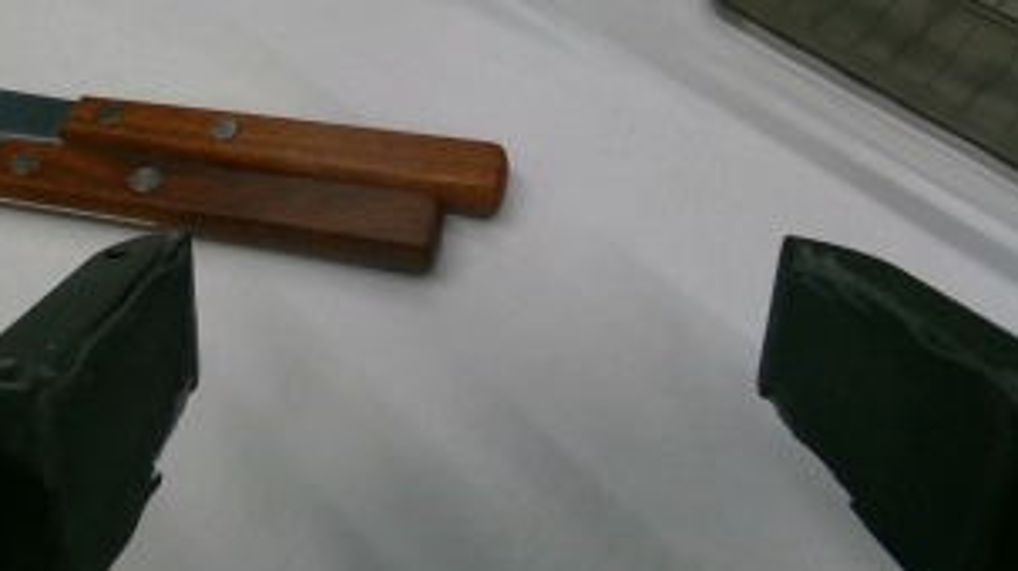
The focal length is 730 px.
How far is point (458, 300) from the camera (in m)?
0.145
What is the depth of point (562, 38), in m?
0.194
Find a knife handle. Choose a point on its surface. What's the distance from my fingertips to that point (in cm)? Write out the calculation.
Where the fingertips would meet: at (463, 257), depth ≈ 11.2 cm
Knife handle: at (354, 223), depth ≈ 14.6 cm
Forward = object depth − fingertip depth = 14.6 − 11.2 = 3.4 cm
Right of the fingertips ≈ -1.9 cm
Down from the fingertips ≈ -0.5 cm
Distance = √(forward² + right² + down²) = √(3.4² + (-1.9)² + (-0.5)²) = 3.9 cm
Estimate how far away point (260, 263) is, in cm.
14.9
